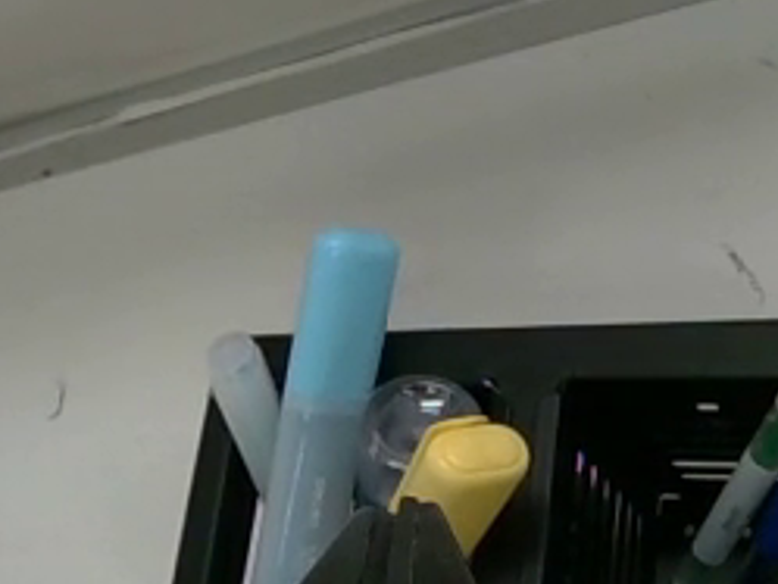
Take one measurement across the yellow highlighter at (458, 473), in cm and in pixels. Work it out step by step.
Actual span ≈ 2.3 cm
Edges: (415, 448), (507, 502)
Span in the image = √((507 − 415)² + (502 − 448)²) = 107 px
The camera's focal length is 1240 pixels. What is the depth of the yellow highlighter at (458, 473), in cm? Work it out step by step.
Distance from the camera = focal length × actual span ÷ span in the image = 1240 × 2.3 ÷ 107 = 26.7 cm
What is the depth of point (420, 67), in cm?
52.6
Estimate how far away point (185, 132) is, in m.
0.566
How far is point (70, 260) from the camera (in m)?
0.563
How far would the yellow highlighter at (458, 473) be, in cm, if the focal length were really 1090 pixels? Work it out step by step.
Distance from the camera = focal length × actual span ÷ span in the image = 1090 × 2.3 ÷ 107 = 23.4 cm
